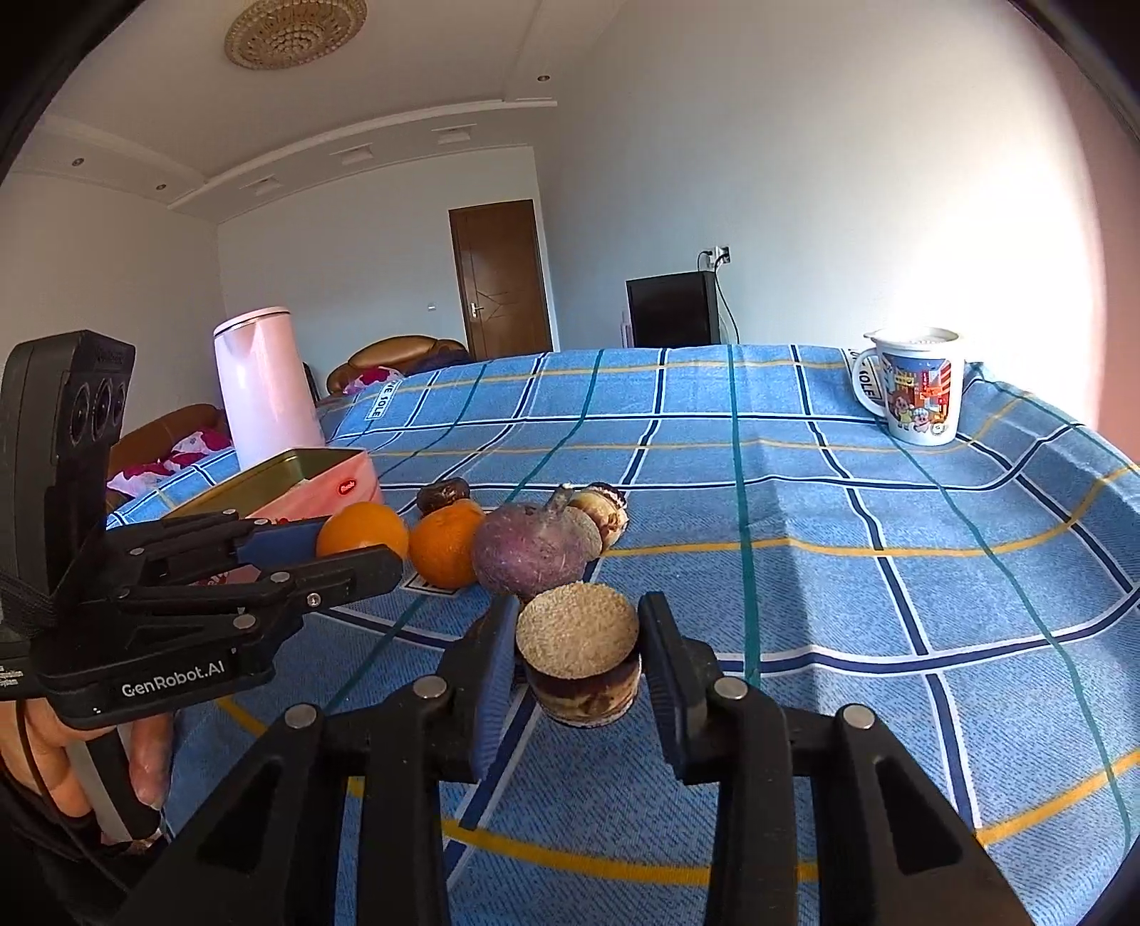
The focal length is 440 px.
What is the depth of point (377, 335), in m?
3.85
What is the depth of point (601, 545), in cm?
21.8
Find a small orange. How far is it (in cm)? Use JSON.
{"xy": [441, 538], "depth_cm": 20.4}
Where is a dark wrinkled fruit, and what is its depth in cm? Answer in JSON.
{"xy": [441, 493], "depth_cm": 27.9}
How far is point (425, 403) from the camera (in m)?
0.55
